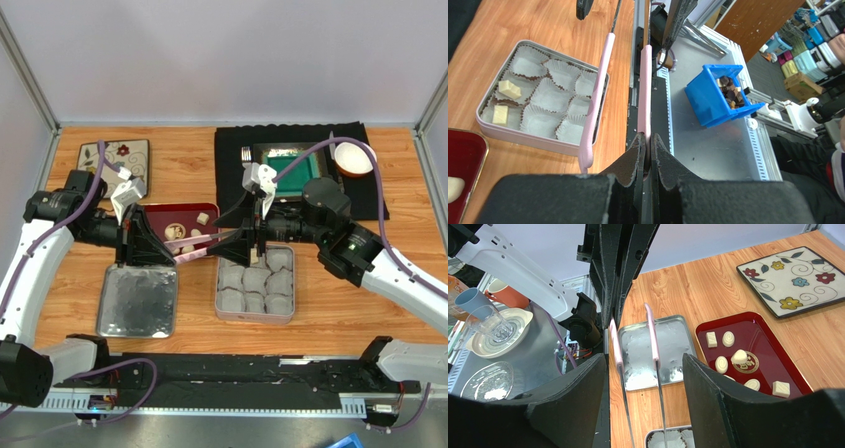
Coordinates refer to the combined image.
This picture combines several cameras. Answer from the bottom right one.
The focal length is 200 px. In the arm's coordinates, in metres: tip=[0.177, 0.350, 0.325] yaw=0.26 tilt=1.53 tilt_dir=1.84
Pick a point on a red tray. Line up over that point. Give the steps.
Red tray: pixel (760, 340)
Going straight down, the gripper lands at: (670, 434)
Error right in the picture ≈ 0.223 m
Error up in the picture ≈ 0.193 m
Picture right, in the arm's axes = (cos(yaw), sin(yaw)) = (cos(0.26), sin(0.26)) = (0.966, 0.257)
Picture up, in the arm's axes = (-sin(yaw), cos(yaw)) = (-0.257, 0.966)
Move = error right × picture right + error up × picture up = 0.223 × (0.966, 0.257) + 0.193 × (-0.257, 0.966) = (0.166, 0.244) m
Goal = tip + move = (0.177, 0.350) + (0.166, 0.244) = (0.343, 0.594) m
Distance to move = √(0.166² + 0.244²) = 0.295 m
Already lined up (within 0.02 m)? 0.295 ≥ 0.02, so no
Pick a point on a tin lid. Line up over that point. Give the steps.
Tin lid: pixel (676, 350)
Going straight down, the gripper lands at: (670, 434)
Error right in the picture ≈ 0.028 m
Error up in the picture ≈ 0.194 m
Picture right, in the arm's axes = (cos(yaw), sin(yaw)) = (cos(0.26), sin(0.26)) = (0.966, 0.257)
Picture up, in the arm's axes = (-sin(yaw), cos(yaw)) = (-0.257, 0.966)
Move = error right × picture right + error up × picture up = 0.028 × (0.966, 0.257) + 0.194 × (-0.257, 0.966) = (-0.023, 0.195) m
Goal = tip + move = (0.177, 0.350) + (-0.023, 0.195) = (0.154, 0.545) m
Distance to move = √((-0.023)² + 0.195²) = 0.196 m
Already lined up (within 0.02 m)? 0.196 ≥ 0.02, so no
